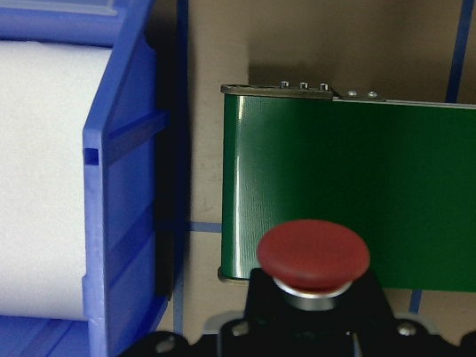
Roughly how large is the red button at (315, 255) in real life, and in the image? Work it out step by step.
Physical size: about 3.8 cm
Opposite edges: (258, 247), (369, 263)
Apparent size = sqrt((369 - 258)^2 + (263 - 247)^2) = 112 px
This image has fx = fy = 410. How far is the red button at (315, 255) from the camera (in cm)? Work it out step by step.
Distance from the camera = focal length * physical size / apparent size = 410 * 3.8 / 112 = 13.9 cm
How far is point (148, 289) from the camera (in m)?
0.380
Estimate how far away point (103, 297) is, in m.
0.265
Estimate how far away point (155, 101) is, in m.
0.352
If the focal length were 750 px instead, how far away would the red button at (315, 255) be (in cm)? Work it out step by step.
Distance from the camera = focal length * physical size / apparent size = 750 * 3.8 / 112 = 25.4 cm
